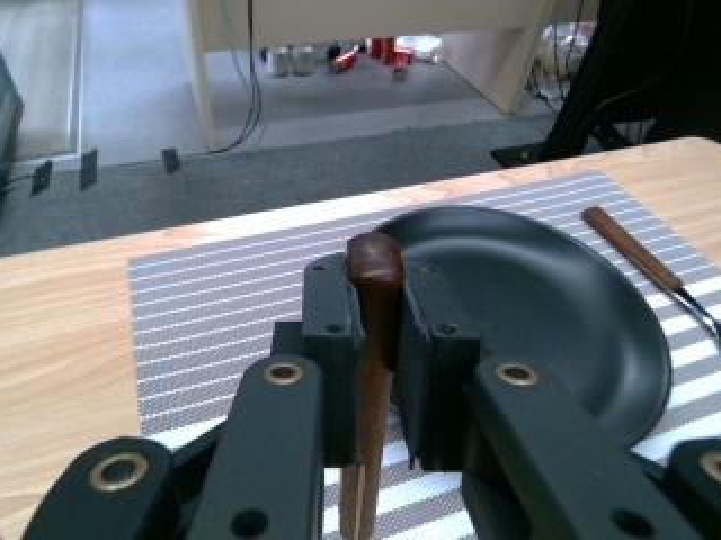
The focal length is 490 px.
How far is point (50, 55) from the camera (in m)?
2.196
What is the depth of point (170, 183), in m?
1.553
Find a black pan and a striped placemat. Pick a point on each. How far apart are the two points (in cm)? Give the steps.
Black pan: pixel (557, 309), depth ≈ 34.5 cm
Striped placemat: pixel (215, 289), depth ≈ 35.8 cm
Gap in the image plane ≈ 24.5 cm
Depth gap = 35.8 - 34.5 = 1.3 cm
Straight-line distance = sqrt(gap in the image plane^2 + depth gap^2) = sqrt(24.5^2 + 1.3^2) = 24.5 cm
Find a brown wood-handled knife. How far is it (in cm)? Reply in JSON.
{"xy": [375, 262], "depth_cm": 9.4}
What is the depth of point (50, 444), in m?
0.272
